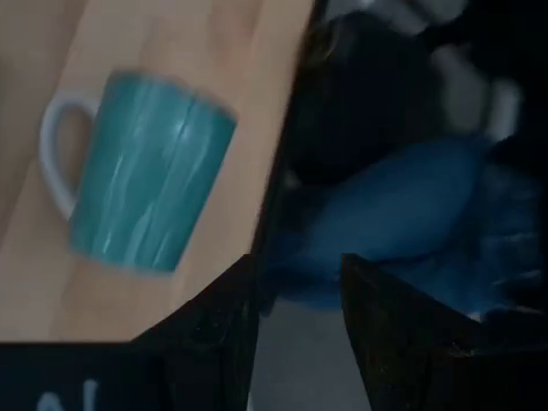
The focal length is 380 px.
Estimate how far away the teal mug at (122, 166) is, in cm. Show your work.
Actual size ~ 12.1 cm
Edge pixels: (87, 255), (158, 76)
Size in the image = sqrt((158 - 87)**2 + (255 - 76)**2) = 193 px
Distance from the camera = focal length * actual size / size in the image = 380 * 12.1 / 193 = 23.8 cm
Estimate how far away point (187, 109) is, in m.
0.235
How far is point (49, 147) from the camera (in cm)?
27.5
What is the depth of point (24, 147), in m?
0.267
